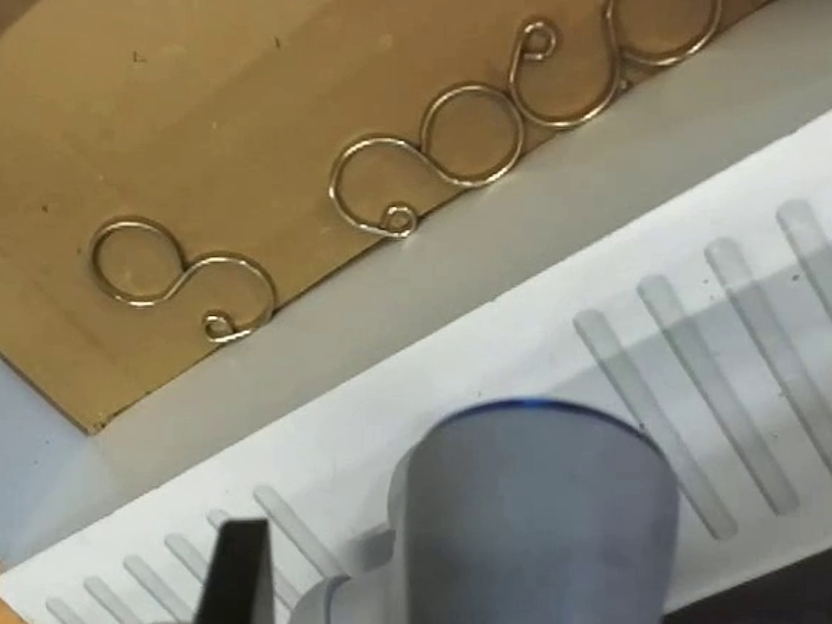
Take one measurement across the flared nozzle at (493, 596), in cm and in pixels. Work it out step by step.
Physical size ≈ 6.4 cm
Edge pixels: (398, 600), (667, 591)
Size in pixels = sqrt((667 - 398)^2 + (600 - 591)^2) = 269 px
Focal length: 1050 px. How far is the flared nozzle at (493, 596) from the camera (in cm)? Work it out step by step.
Distance from the camera = focal length * physical size / size in pixels = 1050 * 6.4 / 269 = 25.0 cm
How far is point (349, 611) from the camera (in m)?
0.274
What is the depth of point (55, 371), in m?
0.420
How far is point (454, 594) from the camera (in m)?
0.238
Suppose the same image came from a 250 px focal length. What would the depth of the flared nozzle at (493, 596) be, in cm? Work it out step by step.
Distance from the camera = focal length * physical size / size in pixels = 250 * 6.4 / 269 = 5.9 cm
